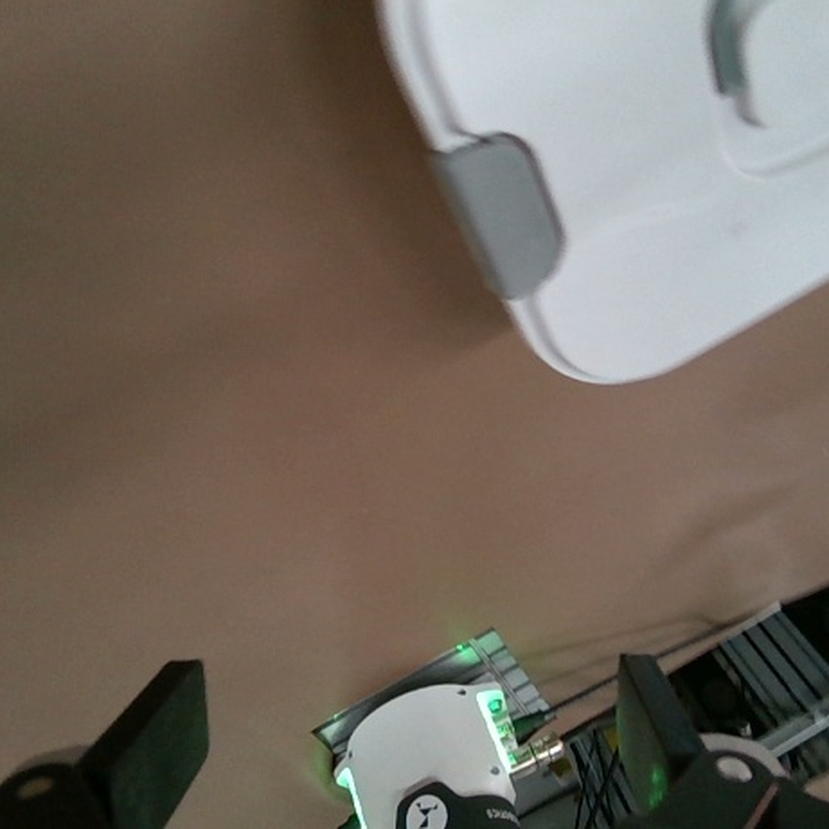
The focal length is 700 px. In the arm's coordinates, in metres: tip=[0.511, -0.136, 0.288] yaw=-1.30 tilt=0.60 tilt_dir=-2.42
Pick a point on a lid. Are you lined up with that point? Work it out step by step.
Lid: pixel (673, 146)
Spot straight below the gripper: (291, 227)
Error right in the picture ≈ 0.143 m
Error up in the picture ≈ 0.069 m
Picture right, in the arm's axes = (cos(yaw), sin(yaw)) = (cos(-1.30), sin(-1.30)) = (0.267, -0.964)
Picture up, in the arm's axes = (-sin(yaw), cos(yaw)) = (0.964, 0.267)
Move = error right · picture right + error up · picture up = 0.143 · (0.267, -0.964) + 0.069 · (0.964, 0.267) = (0.105, -0.119) m
Target = tip + move = (0.511, -0.136) + (0.105, -0.119) = (0.616, -0.255) m
Distance to move = √(0.105² + (-0.119)²) = 0.159 m
Lined up (within 0.02 m)? 0.159 ≥ 0.02, so no
